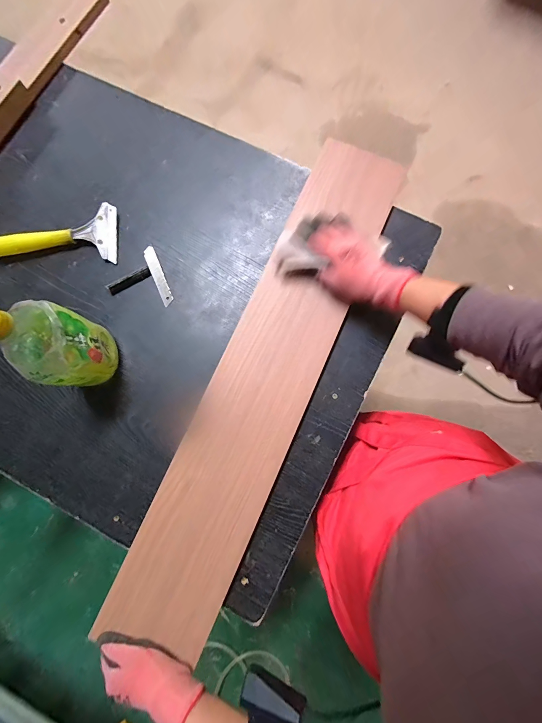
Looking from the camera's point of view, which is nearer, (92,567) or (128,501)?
(128,501)

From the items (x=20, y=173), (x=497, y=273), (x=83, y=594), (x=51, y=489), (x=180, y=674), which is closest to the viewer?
(x=180, y=674)

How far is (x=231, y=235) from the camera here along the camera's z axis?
1.662ft

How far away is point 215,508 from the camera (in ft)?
1.419

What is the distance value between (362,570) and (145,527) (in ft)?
0.972

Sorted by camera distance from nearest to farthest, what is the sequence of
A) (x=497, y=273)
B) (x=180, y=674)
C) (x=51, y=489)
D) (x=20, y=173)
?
(x=180, y=674) → (x=51, y=489) → (x=20, y=173) → (x=497, y=273)

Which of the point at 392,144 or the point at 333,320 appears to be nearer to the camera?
the point at 333,320

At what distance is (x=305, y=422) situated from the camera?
456 mm

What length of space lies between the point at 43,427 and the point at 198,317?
300 mm

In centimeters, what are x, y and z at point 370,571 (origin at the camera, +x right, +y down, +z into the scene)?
(10.8, 22.7, 32.0)

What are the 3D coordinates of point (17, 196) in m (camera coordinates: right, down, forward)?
(-0.466, -0.302, 0.545)

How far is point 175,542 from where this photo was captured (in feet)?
1.388

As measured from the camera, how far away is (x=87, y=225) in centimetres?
50.7

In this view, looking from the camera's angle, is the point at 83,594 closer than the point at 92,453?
No

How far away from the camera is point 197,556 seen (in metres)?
0.421

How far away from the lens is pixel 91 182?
53.7cm

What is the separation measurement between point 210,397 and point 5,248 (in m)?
0.427

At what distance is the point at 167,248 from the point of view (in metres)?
0.506

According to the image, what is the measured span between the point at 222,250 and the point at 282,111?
148.8 centimetres

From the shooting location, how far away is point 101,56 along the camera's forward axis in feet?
4.951

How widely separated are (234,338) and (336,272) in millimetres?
180

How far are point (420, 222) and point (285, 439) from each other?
425 millimetres

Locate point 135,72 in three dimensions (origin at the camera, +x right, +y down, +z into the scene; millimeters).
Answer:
(-713, -1522, 1565)
